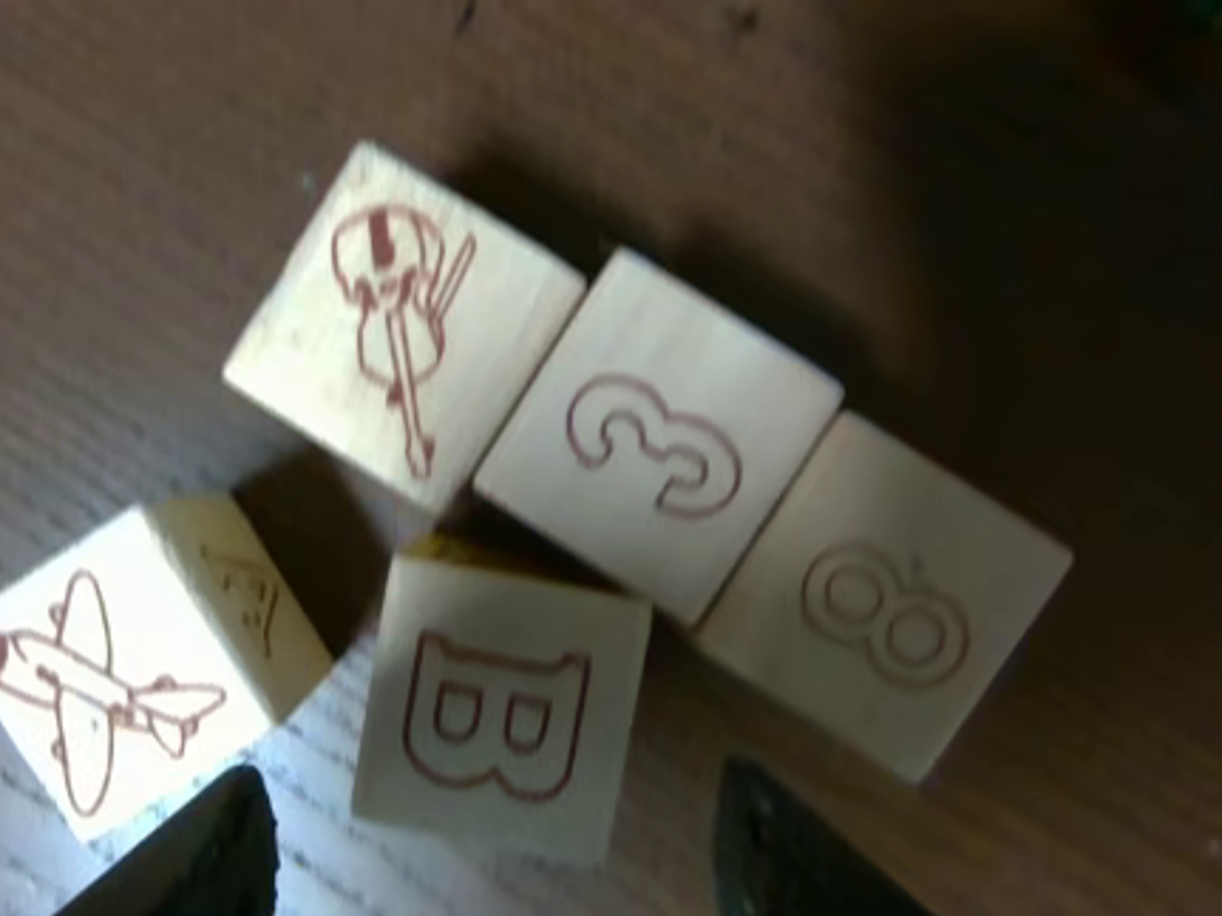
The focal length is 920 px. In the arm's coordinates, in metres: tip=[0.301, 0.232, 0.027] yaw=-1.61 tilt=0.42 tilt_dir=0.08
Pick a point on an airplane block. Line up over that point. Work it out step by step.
Airplane block: pixel (140, 656)
Going straight down, the gripper lands at: (478, 821)
Offset right in the image ≈ -0.039 m
Offset up in the image ≈ 0.017 m
Image right, in the arm's axes = (cos(yaw), sin(yaw)) = (cos(-1.61), sin(-1.61)) = (-0.039, -0.999)
Image up, in the arm's axes = (-sin(yaw), cos(yaw)) = (0.999, -0.039)
Move = offset right × image right + offset up × image up = -0.039 × (-0.039, -0.999) + 0.017 × (0.999, -0.039) = (0.019, 0.038) m
Target = tip + move = (0.301, 0.232) + (0.019, 0.038) = (0.320, 0.270) m
Length of the move = √(0.019² + 0.038²) = 0.042 m
Lined up already (within 0.02 m)? 0.042 ≥ 0.02, so no
